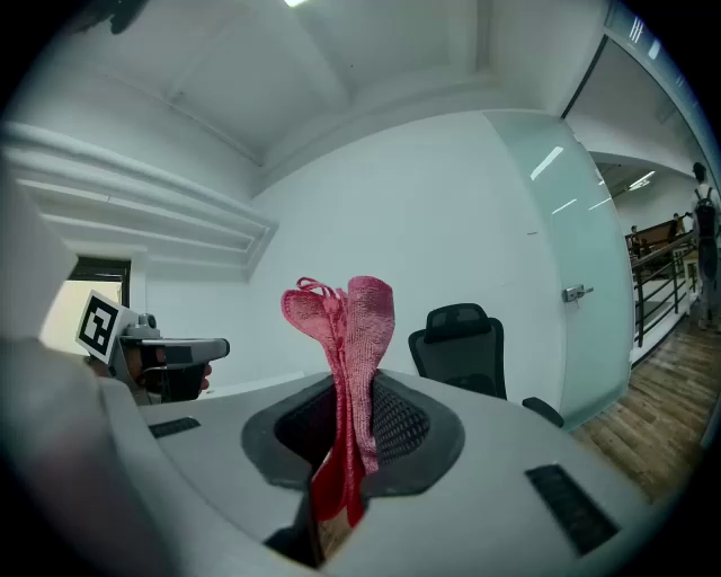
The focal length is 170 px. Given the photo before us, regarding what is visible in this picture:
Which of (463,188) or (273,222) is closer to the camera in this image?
(463,188)

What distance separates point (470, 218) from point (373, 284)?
1.145 metres

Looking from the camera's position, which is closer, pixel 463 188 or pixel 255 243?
pixel 463 188

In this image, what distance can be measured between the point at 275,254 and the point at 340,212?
70.3 centimetres

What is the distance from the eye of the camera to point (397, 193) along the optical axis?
108.1 cm

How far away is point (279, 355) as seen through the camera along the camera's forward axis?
136.0cm

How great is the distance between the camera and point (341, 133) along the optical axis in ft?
4.281

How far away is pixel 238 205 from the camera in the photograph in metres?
1.082

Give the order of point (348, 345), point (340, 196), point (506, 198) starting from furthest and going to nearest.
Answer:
point (340, 196)
point (506, 198)
point (348, 345)

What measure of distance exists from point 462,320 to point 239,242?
2038 mm

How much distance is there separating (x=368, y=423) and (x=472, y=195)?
1287mm

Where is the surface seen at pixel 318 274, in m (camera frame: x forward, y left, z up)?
(1.260, 0.321, 0.086)

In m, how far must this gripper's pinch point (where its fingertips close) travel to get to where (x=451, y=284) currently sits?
1.015

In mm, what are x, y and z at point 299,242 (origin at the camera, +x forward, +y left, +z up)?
(1336, 508, 354)

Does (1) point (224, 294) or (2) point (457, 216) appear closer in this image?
(2) point (457, 216)

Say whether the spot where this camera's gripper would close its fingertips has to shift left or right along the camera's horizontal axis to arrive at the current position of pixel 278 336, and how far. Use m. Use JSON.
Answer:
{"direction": "left", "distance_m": 0.709}

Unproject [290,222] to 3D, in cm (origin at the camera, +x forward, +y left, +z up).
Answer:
(137.9, 61.9, 55.4)

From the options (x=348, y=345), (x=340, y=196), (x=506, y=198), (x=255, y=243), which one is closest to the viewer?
(x=348, y=345)

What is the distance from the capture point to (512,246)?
0.829 m

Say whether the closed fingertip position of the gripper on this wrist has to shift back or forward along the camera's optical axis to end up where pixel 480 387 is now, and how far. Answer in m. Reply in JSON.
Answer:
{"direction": "forward", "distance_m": 0.619}

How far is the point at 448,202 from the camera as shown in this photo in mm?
968

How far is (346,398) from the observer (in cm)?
8.5

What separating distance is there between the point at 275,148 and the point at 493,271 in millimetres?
2576

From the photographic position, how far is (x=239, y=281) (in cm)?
149.4

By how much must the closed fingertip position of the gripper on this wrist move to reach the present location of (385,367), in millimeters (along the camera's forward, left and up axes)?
(946, -172, -490)

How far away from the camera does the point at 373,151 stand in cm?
114.5

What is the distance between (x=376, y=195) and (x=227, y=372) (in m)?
1.928
